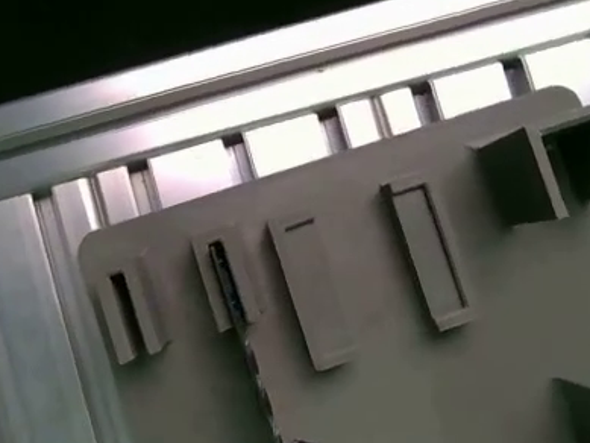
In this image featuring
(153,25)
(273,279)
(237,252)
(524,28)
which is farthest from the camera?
(153,25)

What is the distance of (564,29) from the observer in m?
0.258

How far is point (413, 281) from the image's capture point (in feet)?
0.773

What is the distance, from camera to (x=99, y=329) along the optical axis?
0.734ft

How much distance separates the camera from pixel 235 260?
0.207 meters

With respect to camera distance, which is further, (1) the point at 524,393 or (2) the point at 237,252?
(1) the point at 524,393

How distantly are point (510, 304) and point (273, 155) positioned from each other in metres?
0.108

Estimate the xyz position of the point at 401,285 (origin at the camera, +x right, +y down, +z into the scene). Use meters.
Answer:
(0.040, 0.025, 0.236)

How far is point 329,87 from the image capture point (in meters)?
0.247

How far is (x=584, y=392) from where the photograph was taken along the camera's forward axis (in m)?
0.223

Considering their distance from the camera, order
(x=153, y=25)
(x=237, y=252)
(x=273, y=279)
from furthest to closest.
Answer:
(x=153, y=25) → (x=273, y=279) → (x=237, y=252)

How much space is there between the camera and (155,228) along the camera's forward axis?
0.745ft

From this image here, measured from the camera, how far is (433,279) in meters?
0.228

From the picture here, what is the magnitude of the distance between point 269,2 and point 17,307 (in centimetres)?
90.9

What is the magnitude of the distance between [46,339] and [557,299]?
0.199m

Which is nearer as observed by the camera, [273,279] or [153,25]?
[273,279]

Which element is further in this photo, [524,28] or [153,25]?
[153,25]

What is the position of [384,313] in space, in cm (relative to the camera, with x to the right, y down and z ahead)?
(3.4, 3.5, 23.4)

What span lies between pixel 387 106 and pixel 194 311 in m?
0.112

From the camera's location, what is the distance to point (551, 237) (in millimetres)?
244

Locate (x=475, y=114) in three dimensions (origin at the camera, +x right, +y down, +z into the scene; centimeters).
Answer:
(7.1, -4.2, 24.5)

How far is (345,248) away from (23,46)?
3.069ft

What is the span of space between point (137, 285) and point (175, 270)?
0.025 metres
